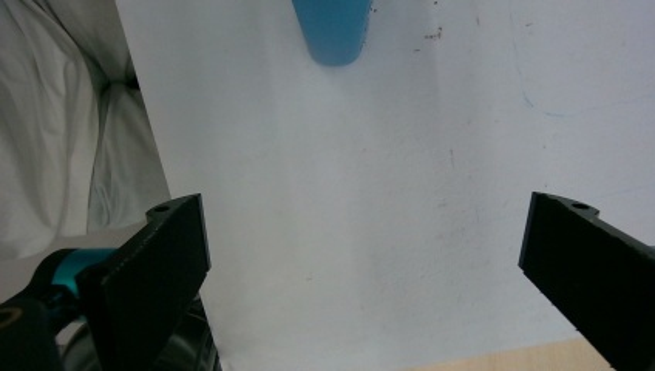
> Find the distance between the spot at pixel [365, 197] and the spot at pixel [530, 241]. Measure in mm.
189 mm
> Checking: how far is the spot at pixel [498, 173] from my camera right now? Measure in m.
0.276 m
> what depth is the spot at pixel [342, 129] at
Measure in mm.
275 mm
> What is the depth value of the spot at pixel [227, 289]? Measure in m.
0.297 m
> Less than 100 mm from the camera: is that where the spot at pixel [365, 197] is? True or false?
false
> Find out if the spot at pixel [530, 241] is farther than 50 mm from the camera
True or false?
true
